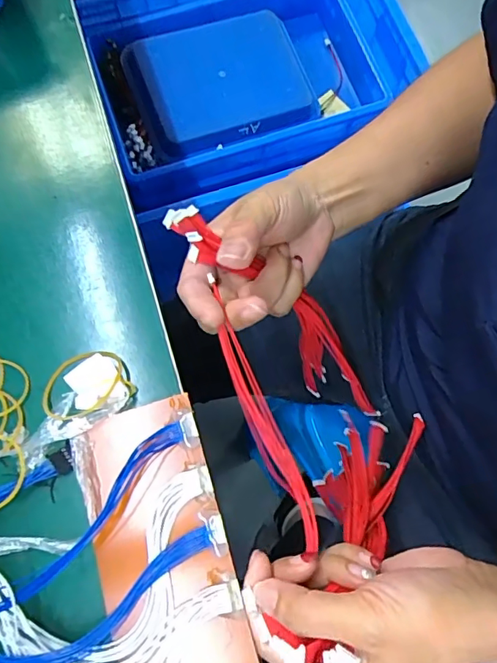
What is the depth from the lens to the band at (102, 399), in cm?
30.5
